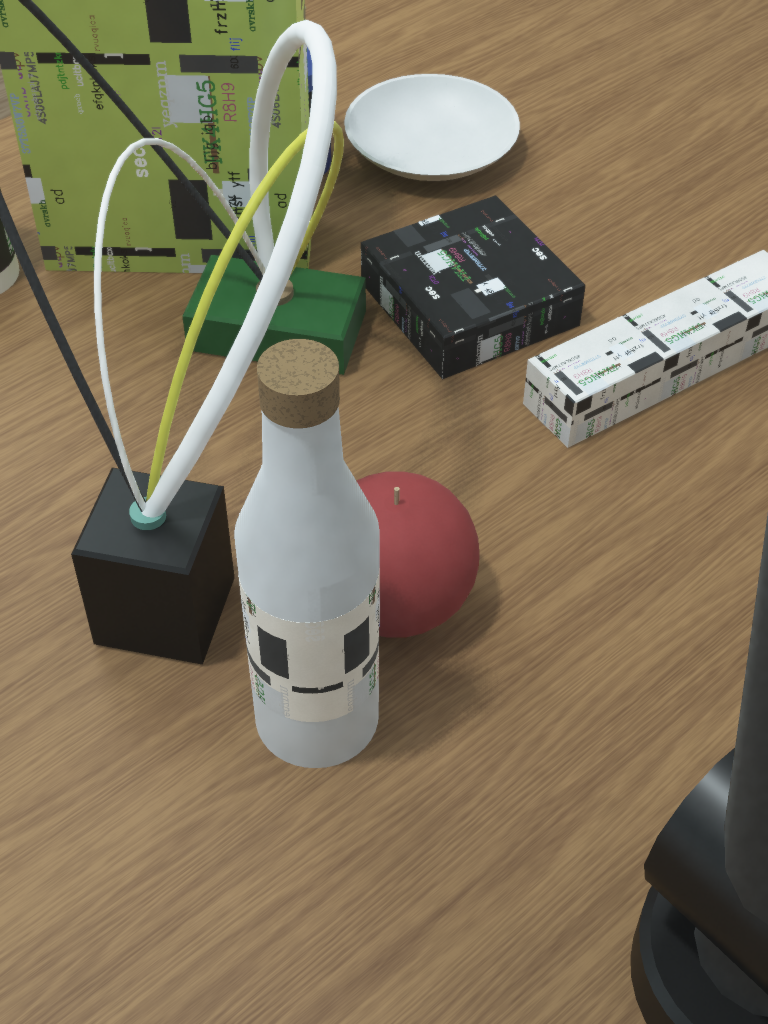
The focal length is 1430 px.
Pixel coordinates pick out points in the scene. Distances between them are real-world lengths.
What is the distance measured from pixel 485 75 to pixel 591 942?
678mm

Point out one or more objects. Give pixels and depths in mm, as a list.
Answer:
- box (471,285): 857 mm

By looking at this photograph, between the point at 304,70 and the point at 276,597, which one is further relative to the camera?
the point at 304,70

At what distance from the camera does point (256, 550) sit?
57.5cm

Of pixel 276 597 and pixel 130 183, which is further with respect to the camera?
pixel 130 183

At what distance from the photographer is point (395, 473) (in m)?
0.707

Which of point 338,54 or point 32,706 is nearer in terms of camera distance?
point 32,706

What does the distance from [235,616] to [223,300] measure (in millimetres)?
213

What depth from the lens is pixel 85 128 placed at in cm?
83.5

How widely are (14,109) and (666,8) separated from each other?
557 mm

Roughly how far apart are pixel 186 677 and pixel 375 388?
0.226 m

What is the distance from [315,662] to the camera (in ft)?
2.012

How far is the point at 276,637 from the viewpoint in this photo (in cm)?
60.4

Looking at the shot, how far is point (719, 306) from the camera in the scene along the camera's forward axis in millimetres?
841

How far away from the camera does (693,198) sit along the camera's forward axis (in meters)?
0.970

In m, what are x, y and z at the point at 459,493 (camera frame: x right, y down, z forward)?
(0.042, -0.010, 0.793)

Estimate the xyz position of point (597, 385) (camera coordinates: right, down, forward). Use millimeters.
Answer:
(119, -70, 797)

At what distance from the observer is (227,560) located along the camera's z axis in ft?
2.392
